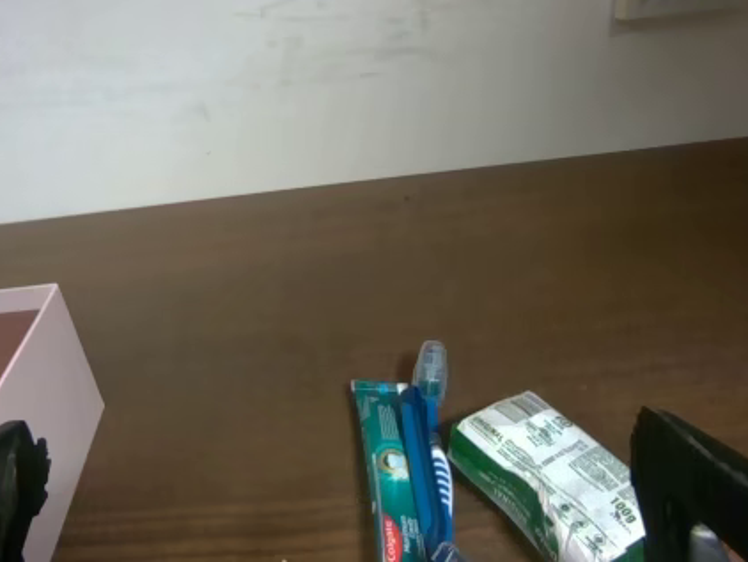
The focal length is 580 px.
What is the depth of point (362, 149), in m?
0.613
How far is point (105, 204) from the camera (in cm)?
62.7
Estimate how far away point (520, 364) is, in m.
0.354
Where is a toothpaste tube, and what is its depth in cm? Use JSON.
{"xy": [378, 394], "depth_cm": 32.8}
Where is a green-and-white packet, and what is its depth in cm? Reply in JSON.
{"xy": [527, 456], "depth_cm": 25.7}
